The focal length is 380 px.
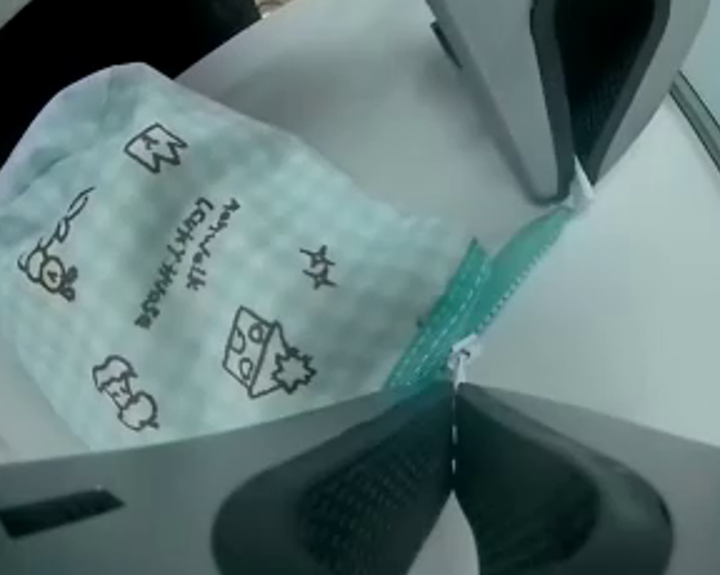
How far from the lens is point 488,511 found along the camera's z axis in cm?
9.2

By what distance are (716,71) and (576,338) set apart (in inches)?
6.28

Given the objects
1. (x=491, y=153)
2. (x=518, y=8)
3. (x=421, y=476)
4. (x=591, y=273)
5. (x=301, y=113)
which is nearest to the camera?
(x=518, y=8)

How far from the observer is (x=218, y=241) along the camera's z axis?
0.12 m

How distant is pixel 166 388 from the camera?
116 millimetres

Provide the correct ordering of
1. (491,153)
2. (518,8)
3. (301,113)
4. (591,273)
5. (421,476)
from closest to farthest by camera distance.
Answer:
(518,8)
(421,476)
(591,273)
(491,153)
(301,113)

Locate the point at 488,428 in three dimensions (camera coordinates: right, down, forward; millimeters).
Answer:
(31, 37, 92)

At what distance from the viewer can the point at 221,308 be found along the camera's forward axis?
11.9cm

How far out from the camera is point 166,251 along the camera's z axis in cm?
11.9

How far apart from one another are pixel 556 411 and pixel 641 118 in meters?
0.10

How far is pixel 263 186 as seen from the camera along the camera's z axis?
131 millimetres

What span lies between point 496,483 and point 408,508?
23mm

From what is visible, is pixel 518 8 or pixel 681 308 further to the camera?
pixel 681 308

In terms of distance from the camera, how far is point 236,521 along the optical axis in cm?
5.6

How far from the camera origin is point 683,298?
115 mm

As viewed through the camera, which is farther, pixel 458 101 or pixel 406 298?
pixel 458 101

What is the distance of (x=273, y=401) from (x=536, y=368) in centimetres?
8.7

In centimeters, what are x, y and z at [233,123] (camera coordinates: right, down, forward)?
(-4.8, -5.7, 13.1)

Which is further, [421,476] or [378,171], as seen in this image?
[378,171]

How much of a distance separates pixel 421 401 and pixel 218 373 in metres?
0.06

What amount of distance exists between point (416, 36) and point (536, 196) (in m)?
0.12

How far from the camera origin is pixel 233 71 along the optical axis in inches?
7.68

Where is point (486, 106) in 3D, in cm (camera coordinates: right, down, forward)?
(3.6, -5.4, 9.9)
